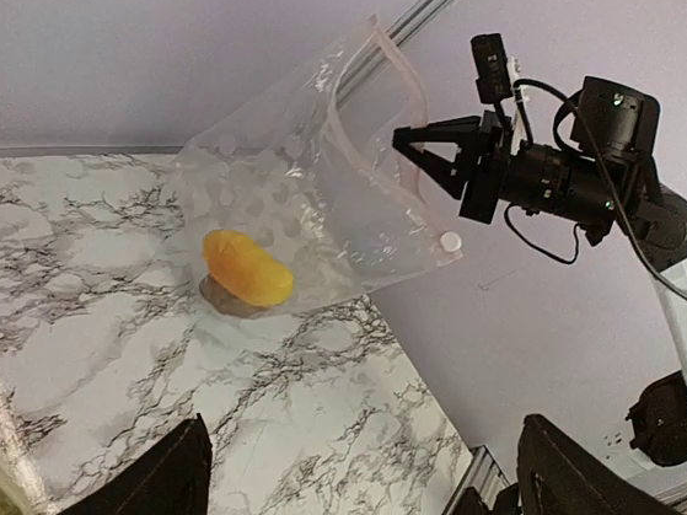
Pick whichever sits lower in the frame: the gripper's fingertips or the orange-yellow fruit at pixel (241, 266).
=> the gripper's fingertips
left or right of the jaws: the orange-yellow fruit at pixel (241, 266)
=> left
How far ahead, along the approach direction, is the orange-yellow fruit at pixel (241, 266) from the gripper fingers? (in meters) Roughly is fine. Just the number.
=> 0.30
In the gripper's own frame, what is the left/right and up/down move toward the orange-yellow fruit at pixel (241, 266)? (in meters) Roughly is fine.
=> 0.12 left; 0.12 down
